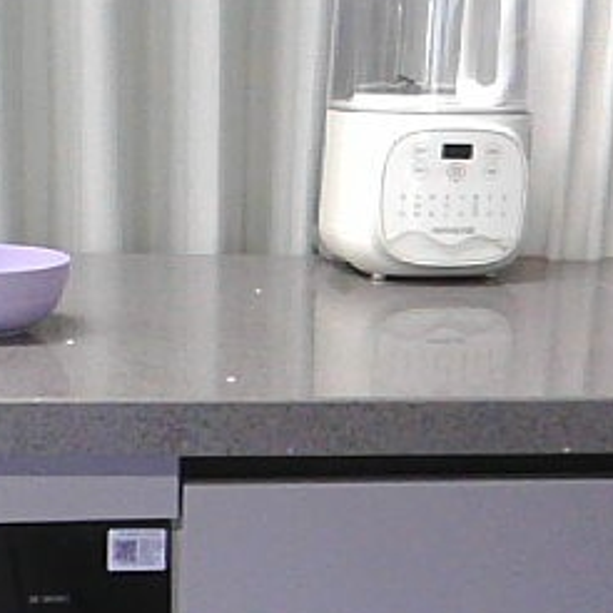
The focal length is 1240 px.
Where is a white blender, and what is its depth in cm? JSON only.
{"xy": [427, 120], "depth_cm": 120.9}
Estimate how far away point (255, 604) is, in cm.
87.0
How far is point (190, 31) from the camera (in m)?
1.362
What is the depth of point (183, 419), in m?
0.809
